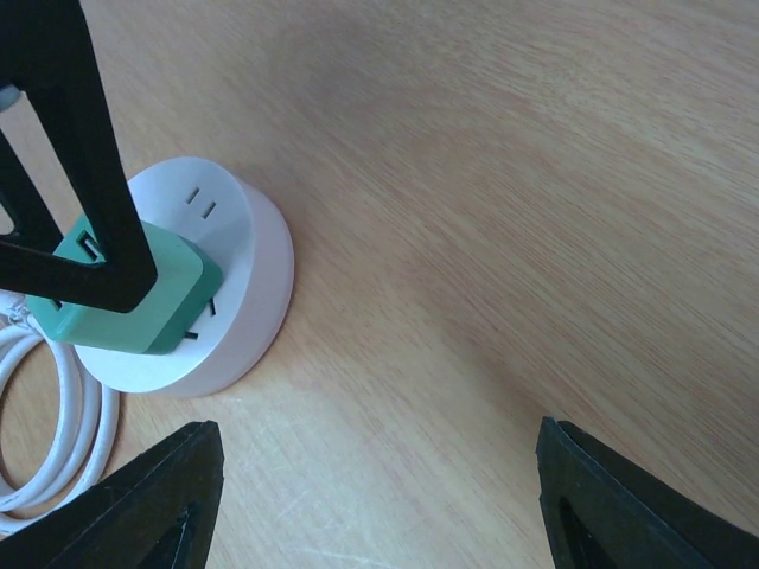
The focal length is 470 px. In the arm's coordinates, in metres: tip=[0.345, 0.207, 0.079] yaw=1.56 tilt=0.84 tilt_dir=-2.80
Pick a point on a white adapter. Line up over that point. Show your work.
White adapter: at (185, 195)
Going straight down, the gripper lands at: (452, 442)
Gap right in the picture: about -0.101 m
Gap up in the picture: about 0.097 m
Picture right, in the arm's axes = (cos(yaw), sin(yaw)) = (cos(1.56), sin(1.56)) = (0.011, 1.000)
Picture up, in the arm's axes = (-sin(yaw), cos(yaw)) = (-1.000, 0.011)
Move = gap right * picture right + gap up * picture up = -0.101 * (0.011, 1.000) + 0.097 * (-1.000, 0.011) = (-0.098, -0.100) m
New position = tip + move = (0.345, 0.207) + (-0.098, -0.100) = (0.247, 0.107) m
Length of the move = sqrt((-0.098)^2 + (-0.100)^2) = 0.140 m
Already lined up (within 0.02 m)? 0.140 >= 0.02, so no
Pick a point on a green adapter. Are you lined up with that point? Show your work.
Green adapter: at (154, 328)
Going straight down, the gripper lands at: (452, 442)
Gap right in the picture: about -0.090 m
Gap up in the picture: about 0.036 m
Picture right, in the arm's axes = (cos(yaw), sin(yaw)) = (cos(1.56), sin(1.56)) = (0.011, 1.000)
Picture up, in the arm's axes = (-sin(yaw), cos(yaw)) = (-1.000, 0.011)
Move = gap right * picture right + gap up * picture up = -0.090 * (0.011, 1.000) + 0.036 * (-1.000, 0.011) = (-0.037, -0.090) m
New position = tip + move = (0.345, 0.207) + (-0.037, -0.090) = (0.308, 0.117) m
Length of the move = sqrt((-0.037)^2 + (-0.090)^2) = 0.097 m
Lined up (within 0.02 m)? 0.097 >= 0.02, so no
